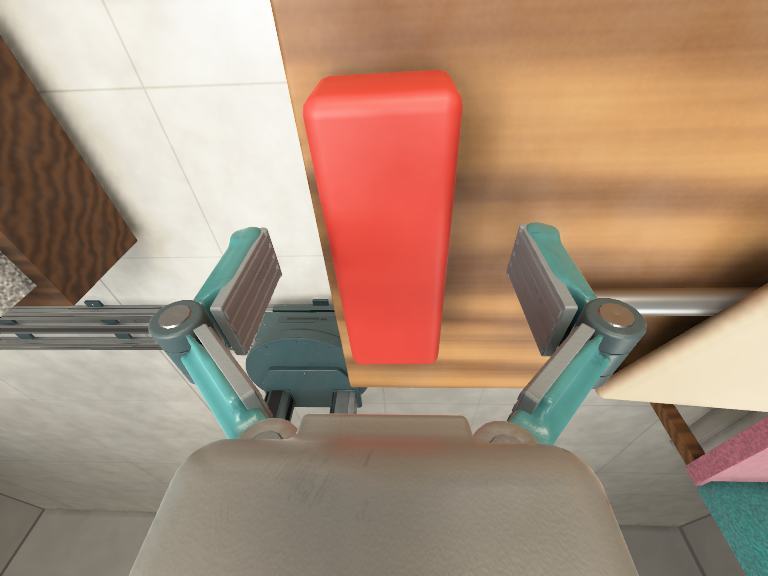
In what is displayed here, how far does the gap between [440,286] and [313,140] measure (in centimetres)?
7.8

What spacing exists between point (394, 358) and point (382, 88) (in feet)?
0.428

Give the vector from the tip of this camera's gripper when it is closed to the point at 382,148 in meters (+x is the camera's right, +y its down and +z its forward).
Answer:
(-0.004, -0.028, -0.031)

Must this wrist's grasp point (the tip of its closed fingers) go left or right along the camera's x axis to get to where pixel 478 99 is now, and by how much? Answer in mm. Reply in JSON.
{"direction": "right", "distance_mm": 33}

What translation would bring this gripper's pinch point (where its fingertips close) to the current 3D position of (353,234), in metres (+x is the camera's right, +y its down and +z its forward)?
(-0.015, -0.005, -0.008)

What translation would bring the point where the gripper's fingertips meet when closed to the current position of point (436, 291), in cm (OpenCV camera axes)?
(2.0, 1.7, 1.2)

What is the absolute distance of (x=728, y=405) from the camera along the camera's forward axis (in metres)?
0.252

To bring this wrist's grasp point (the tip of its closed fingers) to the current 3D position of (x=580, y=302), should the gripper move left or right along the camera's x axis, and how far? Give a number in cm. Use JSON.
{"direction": "right", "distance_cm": 5.5}

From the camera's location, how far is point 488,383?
264 mm

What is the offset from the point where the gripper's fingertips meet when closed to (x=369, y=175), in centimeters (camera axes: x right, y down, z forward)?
(-0.8, -2.2, -2.4)

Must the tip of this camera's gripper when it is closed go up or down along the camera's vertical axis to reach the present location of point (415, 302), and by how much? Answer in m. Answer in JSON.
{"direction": "down", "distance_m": 0.023}

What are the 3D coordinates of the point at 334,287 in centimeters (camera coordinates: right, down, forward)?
(-2.9, 0.0, 19.6)

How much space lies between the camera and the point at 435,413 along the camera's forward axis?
183.9 centimetres

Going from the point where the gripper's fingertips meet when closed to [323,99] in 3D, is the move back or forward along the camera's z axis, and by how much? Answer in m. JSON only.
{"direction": "back", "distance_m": 0.037}

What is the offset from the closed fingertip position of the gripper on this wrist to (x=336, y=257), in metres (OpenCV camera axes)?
(-0.023, 0.003, 0.001)

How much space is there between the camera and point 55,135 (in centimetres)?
78.2

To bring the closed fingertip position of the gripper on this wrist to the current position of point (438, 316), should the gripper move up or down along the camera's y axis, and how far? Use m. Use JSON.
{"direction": "down", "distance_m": 0.030}

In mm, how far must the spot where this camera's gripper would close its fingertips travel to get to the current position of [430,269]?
18

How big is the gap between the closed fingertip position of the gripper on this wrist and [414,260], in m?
0.010

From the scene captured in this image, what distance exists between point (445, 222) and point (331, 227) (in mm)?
43
